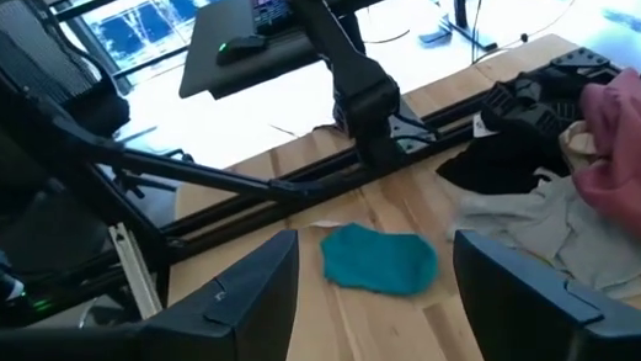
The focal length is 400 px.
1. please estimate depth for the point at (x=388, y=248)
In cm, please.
50.1 cm.
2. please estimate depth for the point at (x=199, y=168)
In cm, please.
54.4 cm.
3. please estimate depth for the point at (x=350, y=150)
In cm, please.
64.6 cm.
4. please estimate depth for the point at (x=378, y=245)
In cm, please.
50.8 cm.
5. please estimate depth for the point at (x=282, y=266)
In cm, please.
8.2 cm.
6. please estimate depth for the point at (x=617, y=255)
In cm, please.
37.7 cm.
